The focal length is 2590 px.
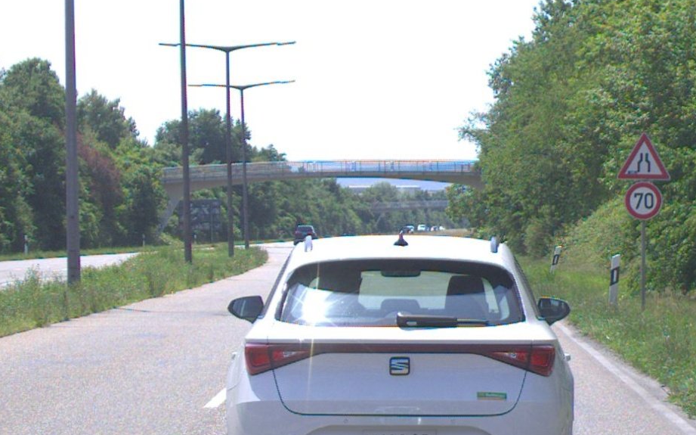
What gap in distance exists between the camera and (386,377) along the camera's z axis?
38.1ft

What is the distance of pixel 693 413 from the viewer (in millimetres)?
21067

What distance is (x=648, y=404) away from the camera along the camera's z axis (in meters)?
22.1

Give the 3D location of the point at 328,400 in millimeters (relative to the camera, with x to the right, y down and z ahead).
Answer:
(-86, 810, 11566)

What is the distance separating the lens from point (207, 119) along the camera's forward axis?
252 ft

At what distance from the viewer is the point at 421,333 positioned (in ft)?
38.0

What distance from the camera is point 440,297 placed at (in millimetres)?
11721

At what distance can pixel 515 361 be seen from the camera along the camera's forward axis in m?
11.6

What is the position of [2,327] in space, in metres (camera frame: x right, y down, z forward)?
(-4.53, 1.42, 34.07)

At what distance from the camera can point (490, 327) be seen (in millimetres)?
11670

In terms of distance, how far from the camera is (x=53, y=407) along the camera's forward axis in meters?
21.4
